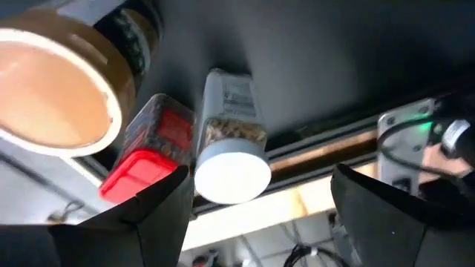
> From the camera's angle, does the tan-topped jar at (55, 93) head right if it's pushed away from the red square-topped jar at (148, 151)?
A. yes B. no
B
> If I'm looking into the lens and want the red square-topped jar at (148, 151) moved next to the tan-topped jar at (55, 93), do I move it to my right or left?
A. left B. right
B
